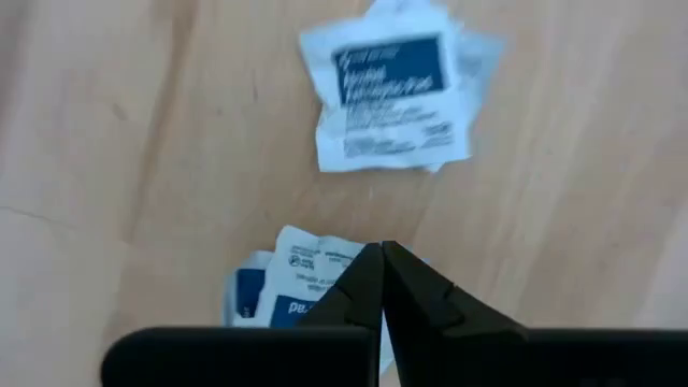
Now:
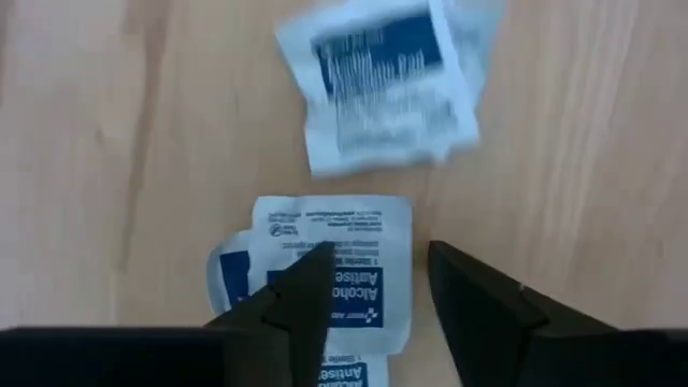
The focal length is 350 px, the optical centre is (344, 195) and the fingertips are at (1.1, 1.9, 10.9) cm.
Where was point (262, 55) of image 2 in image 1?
[282, 54]
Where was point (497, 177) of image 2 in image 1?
[480, 190]
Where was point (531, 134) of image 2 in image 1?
[513, 156]
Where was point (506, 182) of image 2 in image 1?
[487, 195]
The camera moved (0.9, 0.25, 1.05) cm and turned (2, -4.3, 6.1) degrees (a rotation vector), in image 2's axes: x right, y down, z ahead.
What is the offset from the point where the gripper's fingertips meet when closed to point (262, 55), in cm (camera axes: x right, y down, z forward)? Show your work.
Same point in image 1: (282, 54)
Lens distortion: small
Without the rotation = (282, 54) rotated by (-2, 4.3, -6.1) degrees = (296, 75)
Shift in x = 296 - 262 = 34 px
Pixels from centre = 296 - 344 = -48 px
Depth = (focal length * move right - pixels from centre * move ahead) / shift = (350 * 0.9 - (-48) * 1.05) / 34 = (315 - (-50.4)) / 34 = 365.4 / 34 = 10.7 cm
Right of the camera = (x - centre x) * depth / focal length = (262 - 344) * 10.7 / 350 = -2.5 cm
Down from the camera = (y - centre y) * depth / focal length = (55 - 195) * 10.7 / 350 = -4.3 cm
Offset = (right, down, depth) - fingertips = (-2.5, -4.3, 10.7) - (1.1, 1.9, 10.9) = (-3.6, -6.2, -0.2) cm
Between the fingers? no
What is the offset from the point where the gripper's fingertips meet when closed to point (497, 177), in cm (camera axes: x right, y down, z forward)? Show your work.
Same point in image 1: (480, 190)
Lens distortion: small
Without the rotation = (480, 190) rotated by (-2, 4.3, -6.1) degrees = (510, 186)
Shift in x = 510 - 497 = 13 px
Pixels from centre = 510 - 344 = 166 px
Depth = (focal length * move right - pixels from centre * move ahead) / shift = (350 * 0.9 - 166 * 1.05) / 13 = (315 - 174.3) / 13 = 140.7 / 13 = 10.8 cm
Right of the camera = (x - centre x) * depth / focal length = (497 - 344) * 10.8 / 350 = 4.7 cm
Down from the camera = (y - centre y) * depth / focal length = (177 - 195) * 10.8 / 350 = -0.6 cm
Offset = (right, down, depth) - fingertips = (4.7, -0.6, 10.8) - (1.1, 1.9, 10.9) = (3.6, -2.5, -0.1) cm
Between the fingers? no
